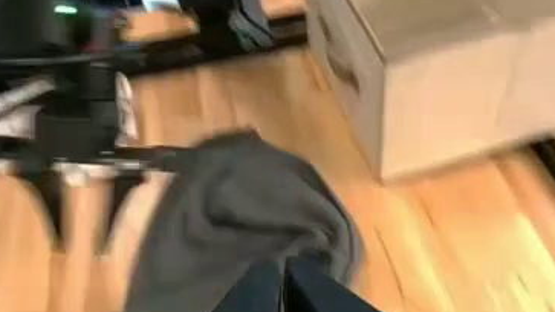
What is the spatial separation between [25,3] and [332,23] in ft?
1.25

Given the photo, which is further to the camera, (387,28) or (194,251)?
(387,28)

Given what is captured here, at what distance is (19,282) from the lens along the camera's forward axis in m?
0.56

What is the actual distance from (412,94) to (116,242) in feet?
1.25

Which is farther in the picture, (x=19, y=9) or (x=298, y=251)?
(x=298, y=251)

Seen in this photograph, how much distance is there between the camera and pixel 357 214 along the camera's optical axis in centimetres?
60.7

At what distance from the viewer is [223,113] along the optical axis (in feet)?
2.40

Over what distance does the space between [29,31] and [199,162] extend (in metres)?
0.36

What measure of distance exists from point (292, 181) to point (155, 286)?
0.660ft

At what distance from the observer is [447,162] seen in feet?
2.07

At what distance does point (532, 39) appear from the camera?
0.50m

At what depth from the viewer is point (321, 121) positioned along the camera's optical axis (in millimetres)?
711

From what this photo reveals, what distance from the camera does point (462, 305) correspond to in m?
0.53

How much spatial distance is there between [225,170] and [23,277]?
0.28 meters

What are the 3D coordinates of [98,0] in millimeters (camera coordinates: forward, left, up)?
(372, 135, 116)

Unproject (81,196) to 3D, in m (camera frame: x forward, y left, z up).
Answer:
(0.644, 0.263, -0.054)

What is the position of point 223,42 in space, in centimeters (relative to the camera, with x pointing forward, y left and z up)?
(80.5, 8.7, 18.0)

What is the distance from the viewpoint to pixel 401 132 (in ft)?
1.83

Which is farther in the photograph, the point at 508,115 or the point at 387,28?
the point at 387,28

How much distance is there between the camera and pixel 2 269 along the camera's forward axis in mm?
574

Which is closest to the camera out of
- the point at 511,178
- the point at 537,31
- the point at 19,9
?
the point at 19,9

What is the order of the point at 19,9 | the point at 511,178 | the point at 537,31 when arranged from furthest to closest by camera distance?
the point at 511,178
the point at 537,31
the point at 19,9

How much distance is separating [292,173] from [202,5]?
0.32 m
